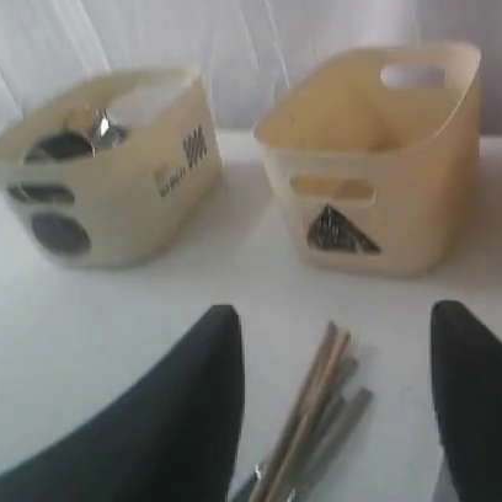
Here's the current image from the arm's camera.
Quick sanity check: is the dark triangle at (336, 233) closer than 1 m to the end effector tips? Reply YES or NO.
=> YES
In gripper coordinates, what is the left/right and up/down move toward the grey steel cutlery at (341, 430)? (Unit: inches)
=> 0.5 right / 9.4 down
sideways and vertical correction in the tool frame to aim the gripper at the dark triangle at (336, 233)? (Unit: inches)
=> 0.5 right / 6.2 down
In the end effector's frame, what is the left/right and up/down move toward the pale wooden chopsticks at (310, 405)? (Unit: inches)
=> 0.3 left / 9.1 down
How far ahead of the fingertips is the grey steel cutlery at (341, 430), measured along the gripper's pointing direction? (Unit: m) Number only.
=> 0.240
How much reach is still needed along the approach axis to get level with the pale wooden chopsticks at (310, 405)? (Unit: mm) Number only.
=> 257
